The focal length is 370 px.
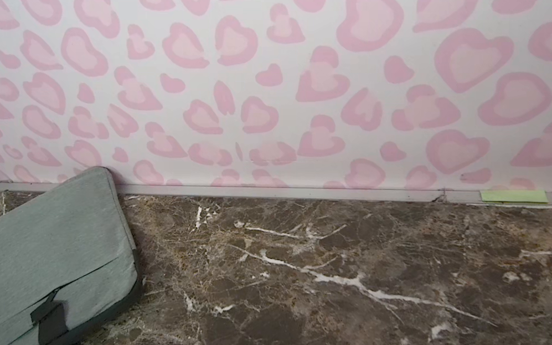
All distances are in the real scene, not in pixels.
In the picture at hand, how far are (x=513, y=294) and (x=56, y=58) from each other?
2.166ft

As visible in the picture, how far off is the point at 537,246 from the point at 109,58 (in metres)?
0.597

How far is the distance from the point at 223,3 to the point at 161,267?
0.354m

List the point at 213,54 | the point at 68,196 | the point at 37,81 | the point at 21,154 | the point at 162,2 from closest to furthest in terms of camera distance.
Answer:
the point at 162,2, the point at 213,54, the point at 37,81, the point at 68,196, the point at 21,154

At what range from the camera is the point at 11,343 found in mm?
458

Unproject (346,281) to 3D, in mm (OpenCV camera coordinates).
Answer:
(86, 128, 488)

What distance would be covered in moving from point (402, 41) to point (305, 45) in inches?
4.26

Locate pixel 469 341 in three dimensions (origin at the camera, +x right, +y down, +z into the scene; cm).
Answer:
(20.2, 16.7, 42.6)

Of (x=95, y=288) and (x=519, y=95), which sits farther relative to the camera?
(x=95, y=288)

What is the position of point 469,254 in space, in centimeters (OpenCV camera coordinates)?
(23.4, 9.3, 48.9)

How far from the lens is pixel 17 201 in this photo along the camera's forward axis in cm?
69.8

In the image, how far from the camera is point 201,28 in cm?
45.5

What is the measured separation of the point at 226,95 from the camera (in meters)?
0.518

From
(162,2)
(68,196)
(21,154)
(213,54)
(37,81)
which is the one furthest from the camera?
(21,154)

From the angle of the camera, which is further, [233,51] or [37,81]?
[37,81]

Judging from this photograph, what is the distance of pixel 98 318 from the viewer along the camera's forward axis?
0.471m

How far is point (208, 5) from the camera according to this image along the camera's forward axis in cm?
43.4

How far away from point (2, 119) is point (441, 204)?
739mm

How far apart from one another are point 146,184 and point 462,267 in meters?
0.516

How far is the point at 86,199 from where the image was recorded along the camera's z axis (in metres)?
0.611

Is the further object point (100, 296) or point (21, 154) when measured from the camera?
point (21, 154)

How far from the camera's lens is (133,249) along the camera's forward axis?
53.6 cm

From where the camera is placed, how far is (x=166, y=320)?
1.602 ft
